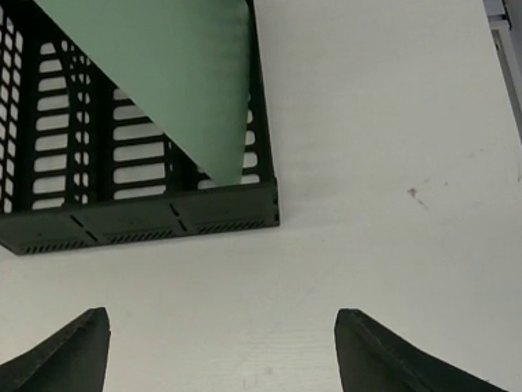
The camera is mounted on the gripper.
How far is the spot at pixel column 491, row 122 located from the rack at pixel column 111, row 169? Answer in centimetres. 36.2 centimetres
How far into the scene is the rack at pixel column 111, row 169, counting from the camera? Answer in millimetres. 520 millimetres
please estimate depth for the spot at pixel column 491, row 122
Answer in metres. 0.522 metres
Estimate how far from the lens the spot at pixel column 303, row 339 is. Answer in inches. 17.7 inches
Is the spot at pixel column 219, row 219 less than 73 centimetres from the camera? yep
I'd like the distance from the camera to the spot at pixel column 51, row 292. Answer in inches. 18.7 inches
